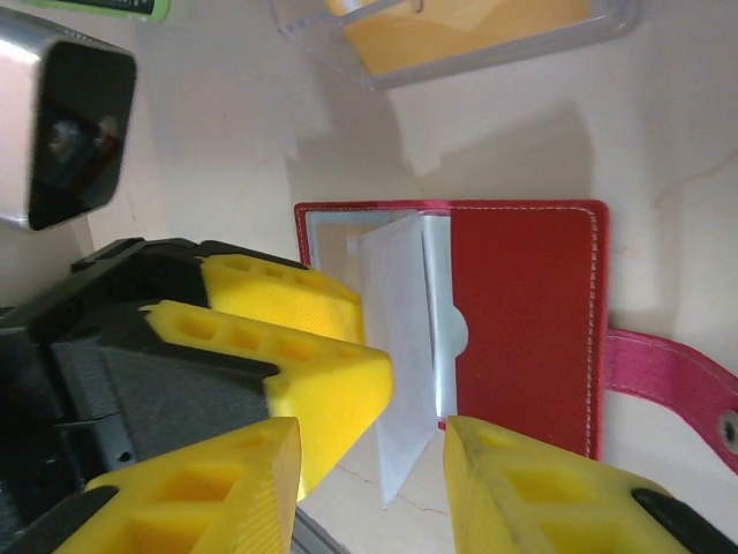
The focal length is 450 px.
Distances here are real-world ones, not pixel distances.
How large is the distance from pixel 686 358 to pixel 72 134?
172 mm

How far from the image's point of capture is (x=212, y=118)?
0.974 ft

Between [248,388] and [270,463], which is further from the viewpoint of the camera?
[248,388]

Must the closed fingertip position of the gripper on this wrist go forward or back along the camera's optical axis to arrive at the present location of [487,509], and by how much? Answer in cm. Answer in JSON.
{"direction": "back", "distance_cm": 3.1}

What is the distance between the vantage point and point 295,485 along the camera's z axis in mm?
89

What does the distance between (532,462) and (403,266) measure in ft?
0.35

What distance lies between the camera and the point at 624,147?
128 millimetres

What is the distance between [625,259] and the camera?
0.13m

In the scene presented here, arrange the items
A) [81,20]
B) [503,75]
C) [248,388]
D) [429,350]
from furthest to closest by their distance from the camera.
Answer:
[81,20]
[429,350]
[503,75]
[248,388]

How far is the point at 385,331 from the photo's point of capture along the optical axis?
0.16 m

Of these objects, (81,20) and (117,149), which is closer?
(117,149)

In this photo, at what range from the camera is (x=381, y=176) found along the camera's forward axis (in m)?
0.20

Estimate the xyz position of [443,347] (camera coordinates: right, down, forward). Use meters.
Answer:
(0.032, 0.029, 0.187)

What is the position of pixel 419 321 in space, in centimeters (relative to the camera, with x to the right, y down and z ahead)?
(2.1, 1.8, 18.2)

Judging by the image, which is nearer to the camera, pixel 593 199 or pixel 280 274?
pixel 593 199

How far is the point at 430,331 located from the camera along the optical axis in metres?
0.19

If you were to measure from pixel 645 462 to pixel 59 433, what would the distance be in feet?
0.55

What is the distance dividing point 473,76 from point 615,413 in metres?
0.12

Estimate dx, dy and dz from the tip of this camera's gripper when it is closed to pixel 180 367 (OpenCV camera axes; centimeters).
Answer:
(-4.1, -1.5, 0.1)

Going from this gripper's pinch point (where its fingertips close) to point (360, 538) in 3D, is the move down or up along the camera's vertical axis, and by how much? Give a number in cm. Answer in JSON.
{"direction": "down", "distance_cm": 13.2}

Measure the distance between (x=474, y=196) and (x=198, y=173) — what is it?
23.6 cm

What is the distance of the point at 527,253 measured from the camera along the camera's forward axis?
0.15m

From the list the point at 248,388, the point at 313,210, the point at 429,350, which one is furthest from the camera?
the point at 313,210

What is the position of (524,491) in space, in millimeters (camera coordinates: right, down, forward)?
(25, 34, 71)

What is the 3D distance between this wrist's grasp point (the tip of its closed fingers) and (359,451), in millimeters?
182

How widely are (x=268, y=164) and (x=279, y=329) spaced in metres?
0.17

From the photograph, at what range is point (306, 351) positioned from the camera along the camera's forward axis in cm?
11.5
